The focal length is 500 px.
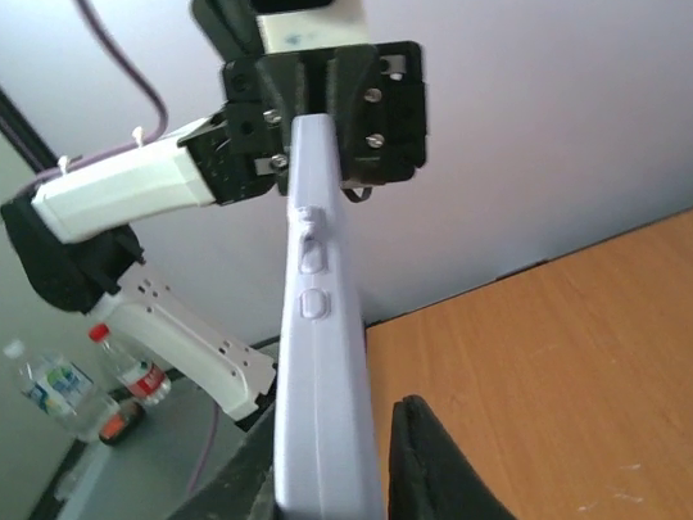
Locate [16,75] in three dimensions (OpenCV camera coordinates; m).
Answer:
(-0.460, -0.257, 0.686)

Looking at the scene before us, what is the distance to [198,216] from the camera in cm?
81.3

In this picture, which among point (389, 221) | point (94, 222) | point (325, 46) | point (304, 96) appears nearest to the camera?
point (304, 96)

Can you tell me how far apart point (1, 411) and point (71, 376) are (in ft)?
1.54

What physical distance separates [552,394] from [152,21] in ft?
2.21

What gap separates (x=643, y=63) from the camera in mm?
669

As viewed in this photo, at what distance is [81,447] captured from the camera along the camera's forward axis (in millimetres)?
920

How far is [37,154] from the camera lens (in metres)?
0.72

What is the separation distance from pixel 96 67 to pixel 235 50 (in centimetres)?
47.2

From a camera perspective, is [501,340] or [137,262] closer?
[137,262]

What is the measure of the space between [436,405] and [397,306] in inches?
11.05

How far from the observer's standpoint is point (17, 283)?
98.7cm

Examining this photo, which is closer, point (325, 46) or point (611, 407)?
point (325, 46)

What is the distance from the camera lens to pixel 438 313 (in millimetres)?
777

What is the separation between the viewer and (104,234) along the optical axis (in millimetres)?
482

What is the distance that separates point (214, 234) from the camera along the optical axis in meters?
0.83

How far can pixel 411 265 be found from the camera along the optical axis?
0.85 meters

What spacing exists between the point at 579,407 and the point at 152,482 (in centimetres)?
61.0

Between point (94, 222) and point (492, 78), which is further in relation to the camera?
point (492, 78)

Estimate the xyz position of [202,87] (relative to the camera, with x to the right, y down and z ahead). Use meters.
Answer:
(-0.199, -0.237, 0.684)

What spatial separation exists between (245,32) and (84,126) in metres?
0.54

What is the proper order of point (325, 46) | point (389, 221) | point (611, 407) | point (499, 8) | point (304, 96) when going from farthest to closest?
point (389, 221) > point (499, 8) > point (611, 407) > point (325, 46) > point (304, 96)

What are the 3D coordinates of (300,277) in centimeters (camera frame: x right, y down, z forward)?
(-0.8, 0.3, 8.6)
